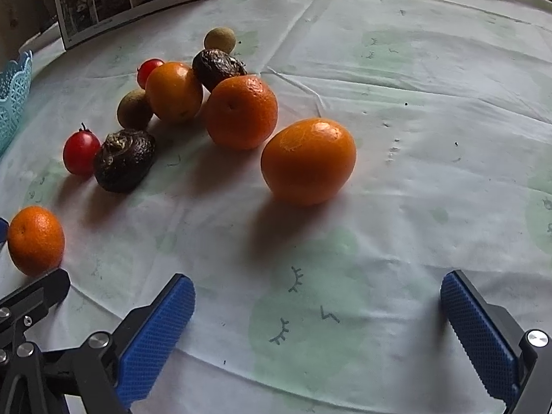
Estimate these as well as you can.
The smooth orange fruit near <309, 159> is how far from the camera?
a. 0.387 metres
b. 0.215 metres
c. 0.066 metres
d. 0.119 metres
d
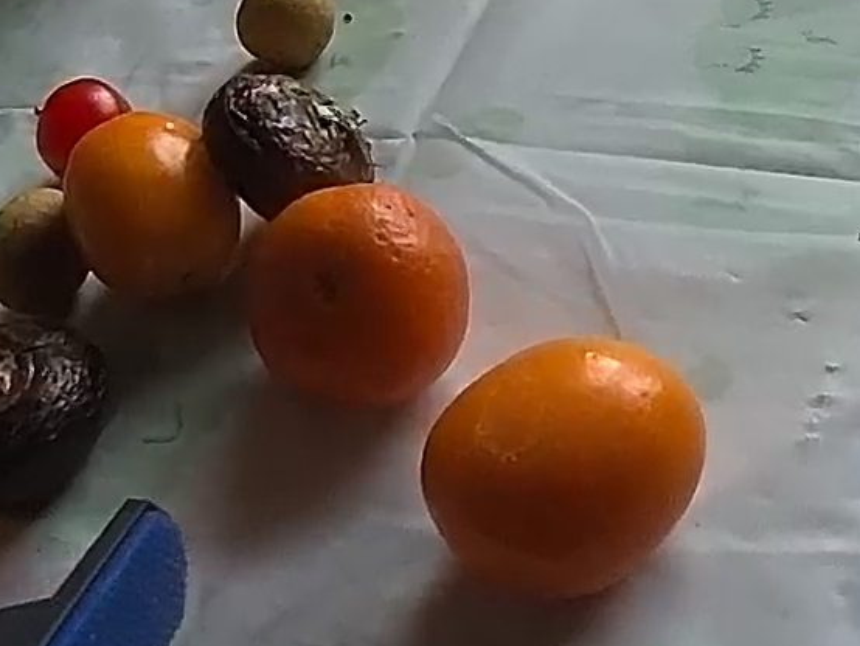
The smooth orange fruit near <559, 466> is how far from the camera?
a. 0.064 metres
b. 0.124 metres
b
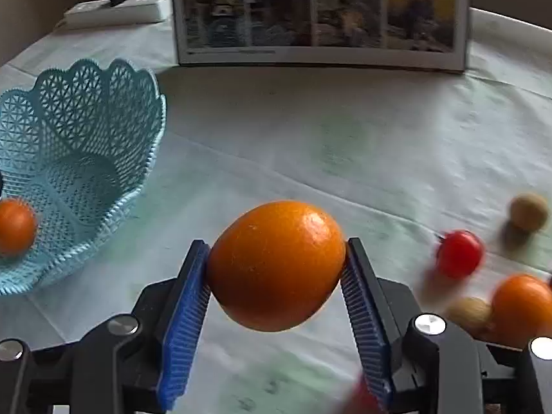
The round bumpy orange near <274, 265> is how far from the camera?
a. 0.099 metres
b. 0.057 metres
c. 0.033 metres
a
